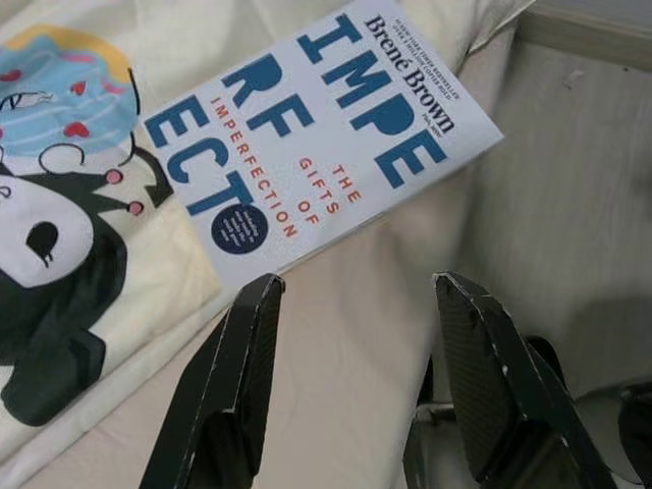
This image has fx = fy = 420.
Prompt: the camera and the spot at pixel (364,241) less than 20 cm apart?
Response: no

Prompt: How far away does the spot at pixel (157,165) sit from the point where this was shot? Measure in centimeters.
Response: 29.2 cm

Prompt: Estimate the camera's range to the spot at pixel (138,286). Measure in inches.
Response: 11.5 in

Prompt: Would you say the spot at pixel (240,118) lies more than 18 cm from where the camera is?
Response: yes

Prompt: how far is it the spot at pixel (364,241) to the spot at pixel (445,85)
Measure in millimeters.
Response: 125 mm

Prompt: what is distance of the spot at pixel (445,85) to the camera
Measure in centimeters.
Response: 27.9 cm

